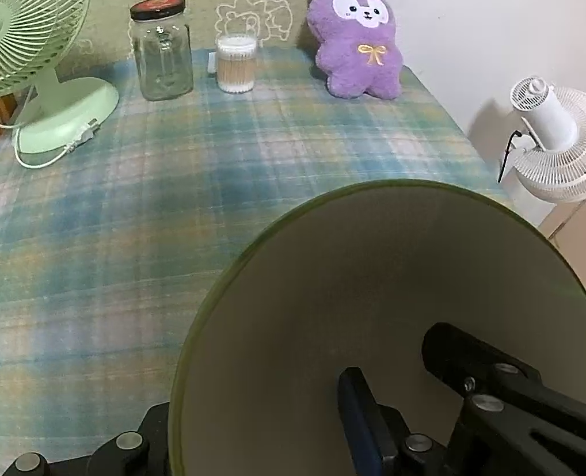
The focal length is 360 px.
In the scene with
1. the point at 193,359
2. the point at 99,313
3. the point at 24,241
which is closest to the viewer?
the point at 193,359

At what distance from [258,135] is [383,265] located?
1.111ft

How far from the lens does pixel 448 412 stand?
112 mm

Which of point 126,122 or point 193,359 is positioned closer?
point 193,359

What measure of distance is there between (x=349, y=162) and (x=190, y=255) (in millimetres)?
211

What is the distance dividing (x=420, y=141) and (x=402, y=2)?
0.977 feet

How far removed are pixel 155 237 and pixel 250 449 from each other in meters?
0.264

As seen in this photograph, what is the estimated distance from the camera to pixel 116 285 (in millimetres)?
280

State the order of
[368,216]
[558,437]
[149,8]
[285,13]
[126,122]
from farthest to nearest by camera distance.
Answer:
[285,13]
[126,122]
[149,8]
[368,216]
[558,437]

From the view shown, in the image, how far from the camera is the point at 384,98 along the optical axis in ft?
1.645

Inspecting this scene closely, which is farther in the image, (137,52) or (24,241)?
(137,52)

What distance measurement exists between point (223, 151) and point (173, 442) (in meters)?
0.364

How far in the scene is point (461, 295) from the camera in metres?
0.113

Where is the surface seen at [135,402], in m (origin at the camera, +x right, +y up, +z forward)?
(-0.117, -0.120, 0.225)

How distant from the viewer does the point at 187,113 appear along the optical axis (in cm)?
43.3

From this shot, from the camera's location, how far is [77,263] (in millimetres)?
287

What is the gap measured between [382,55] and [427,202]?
451 millimetres

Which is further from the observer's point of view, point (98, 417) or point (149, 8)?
point (149, 8)

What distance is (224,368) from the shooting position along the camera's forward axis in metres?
0.080

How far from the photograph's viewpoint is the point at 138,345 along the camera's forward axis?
25.2cm

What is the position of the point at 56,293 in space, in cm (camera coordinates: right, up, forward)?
(-21.4, -4.5, 26.7)

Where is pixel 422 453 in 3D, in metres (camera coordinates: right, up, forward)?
(0.031, -0.048, 0.066)

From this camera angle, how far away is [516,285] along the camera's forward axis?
10.0 cm
